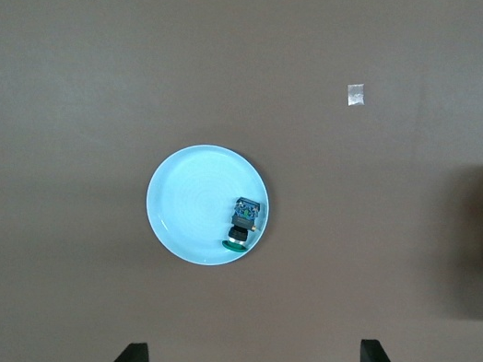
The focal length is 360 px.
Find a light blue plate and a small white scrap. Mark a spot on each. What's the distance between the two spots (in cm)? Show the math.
Light blue plate: pixel (195, 189), depth ≈ 54.7 cm
Small white scrap: pixel (357, 88), depth ≈ 51.7 cm
Gap across the image ≈ 28.0 cm
Depth gap = 54.7 - 51.7 = 3.0 cm
Distance = sqrt(gap across the image^2 + depth gap^2) = sqrt(28.0^2 + 3.0^2) = 28.2 cm
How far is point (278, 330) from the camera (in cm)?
59.4
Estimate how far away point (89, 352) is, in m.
0.608
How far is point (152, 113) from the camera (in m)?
0.528
